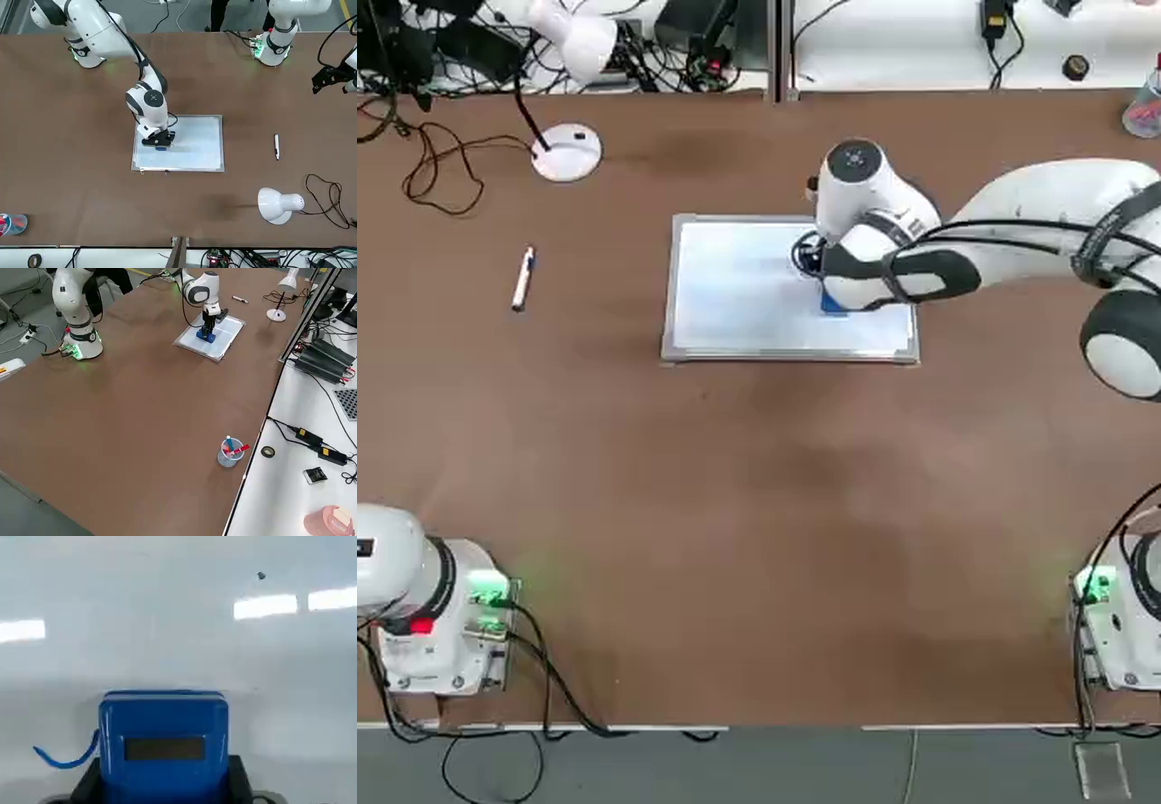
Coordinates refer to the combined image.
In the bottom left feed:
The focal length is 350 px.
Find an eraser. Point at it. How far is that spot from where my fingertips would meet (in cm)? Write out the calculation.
Where the fingertips would meet: at (169, 768), depth ≈ 15.6 cm
Eraser: at (162, 739), depth ≈ 12.5 cm
Forward = object depth - fingertip depth = 12.5 - 15.6 = -3.1 cm
Right of the fingertips ≈ -0.1 cm
Down from the fingertips ≈ -2.1 cm
Distance = √(forward² + right² + down²) = √((-3.1)² + (-0.1)² + (-2.1)²) = 3.7 cm
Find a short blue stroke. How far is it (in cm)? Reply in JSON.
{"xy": [64, 766], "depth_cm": 16.6}
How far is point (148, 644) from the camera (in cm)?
16.8
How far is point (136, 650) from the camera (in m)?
0.168
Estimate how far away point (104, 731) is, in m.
0.125
